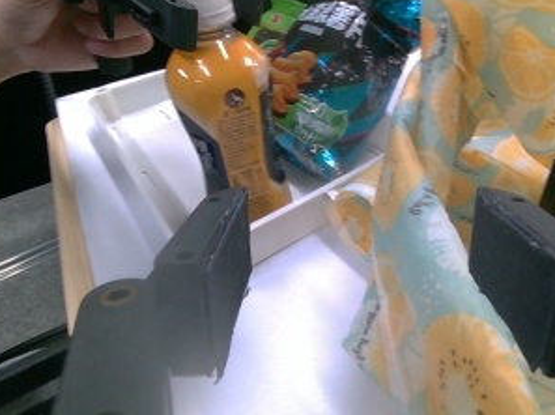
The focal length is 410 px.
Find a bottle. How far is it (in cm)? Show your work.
Pixel: (215, 73)
Edge pixels: (176, 107), (270, 92)
Size in pixels = sqrt((270 - 176)^2 + (107 - 92)^2) = 95 px
True size: about 5.3 cm
Depth = focal length * true size / size in pixels = 410 * 5.3 / 95 = 22.9 cm
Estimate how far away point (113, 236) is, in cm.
31.6
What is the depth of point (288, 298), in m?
0.253
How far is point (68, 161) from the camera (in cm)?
41.7
